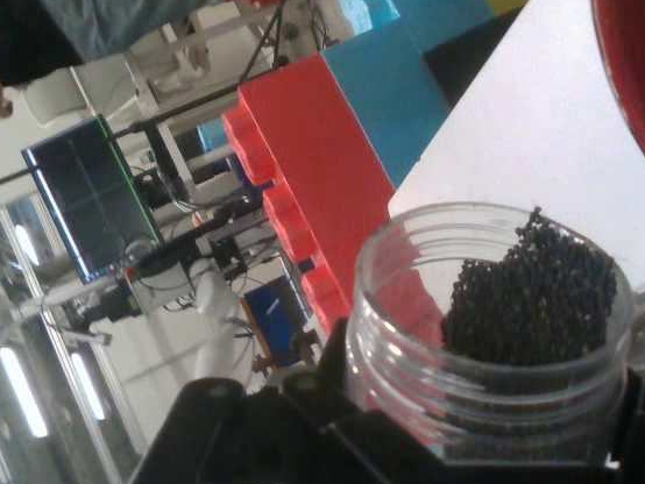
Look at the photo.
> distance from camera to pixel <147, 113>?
222.0 cm
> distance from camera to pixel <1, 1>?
186.3 cm
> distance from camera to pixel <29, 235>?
376.2 cm
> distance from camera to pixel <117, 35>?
198.7 cm
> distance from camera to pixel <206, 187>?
341.2 cm
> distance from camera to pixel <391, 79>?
105.5 cm
